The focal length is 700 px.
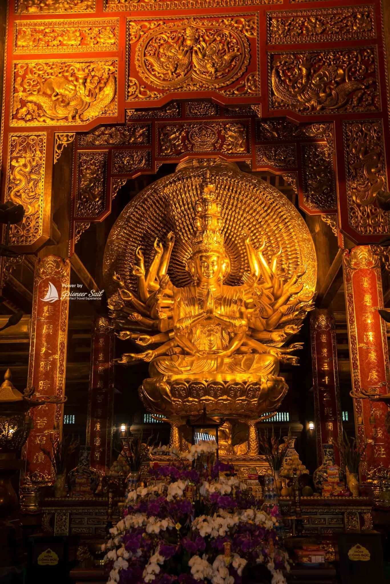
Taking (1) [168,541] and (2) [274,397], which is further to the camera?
(2) [274,397]

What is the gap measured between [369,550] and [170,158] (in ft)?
13.0

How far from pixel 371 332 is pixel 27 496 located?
3264mm

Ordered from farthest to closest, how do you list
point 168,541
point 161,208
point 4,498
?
point 161,208, point 4,498, point 168,541

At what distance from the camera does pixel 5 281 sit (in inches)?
228

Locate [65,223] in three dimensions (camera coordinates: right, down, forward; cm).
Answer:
(-134, -70, 718)

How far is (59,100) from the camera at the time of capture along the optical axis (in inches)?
244

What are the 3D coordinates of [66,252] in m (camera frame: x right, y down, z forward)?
(-1.24, -0.38, 6.73)

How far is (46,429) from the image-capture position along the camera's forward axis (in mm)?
6070

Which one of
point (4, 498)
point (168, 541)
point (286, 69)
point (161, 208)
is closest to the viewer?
point (168, 541)

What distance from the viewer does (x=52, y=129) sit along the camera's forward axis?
6.13 metres

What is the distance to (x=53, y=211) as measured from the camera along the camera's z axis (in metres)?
7.15

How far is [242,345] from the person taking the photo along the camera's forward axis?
22.5 feet

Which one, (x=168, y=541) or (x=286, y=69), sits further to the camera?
(x=286, y=69)

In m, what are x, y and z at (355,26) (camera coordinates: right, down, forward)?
(1.42, -2.35, 6.16)

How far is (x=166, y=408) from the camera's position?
6480 millimetres

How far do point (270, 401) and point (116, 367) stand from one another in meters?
2.24

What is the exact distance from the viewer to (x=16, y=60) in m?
6.30

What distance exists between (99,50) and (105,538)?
13.6 feet

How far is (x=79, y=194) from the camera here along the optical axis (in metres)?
6.60

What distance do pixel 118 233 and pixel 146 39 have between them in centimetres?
194

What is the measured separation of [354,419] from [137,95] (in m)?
3.43

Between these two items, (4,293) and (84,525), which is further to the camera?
(4,293)
